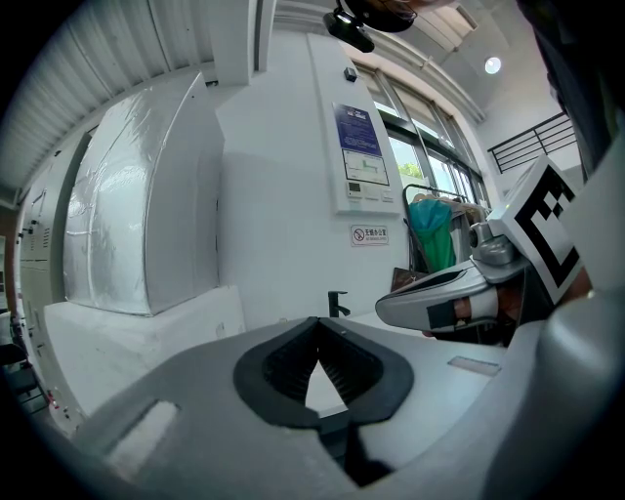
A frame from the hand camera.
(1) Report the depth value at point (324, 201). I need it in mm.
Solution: 721 millimetres
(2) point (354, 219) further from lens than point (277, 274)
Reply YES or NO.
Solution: YES
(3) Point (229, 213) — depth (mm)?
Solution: 585 millimetres
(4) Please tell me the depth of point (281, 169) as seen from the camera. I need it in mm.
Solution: 676 millimetres
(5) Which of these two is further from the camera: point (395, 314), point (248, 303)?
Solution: point (248, 303)
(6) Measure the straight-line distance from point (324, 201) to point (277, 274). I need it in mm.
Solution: 420 millimetres
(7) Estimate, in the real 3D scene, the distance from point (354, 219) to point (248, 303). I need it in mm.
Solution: 650 millimetres
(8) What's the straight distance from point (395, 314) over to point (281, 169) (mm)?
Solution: 756 millimetres
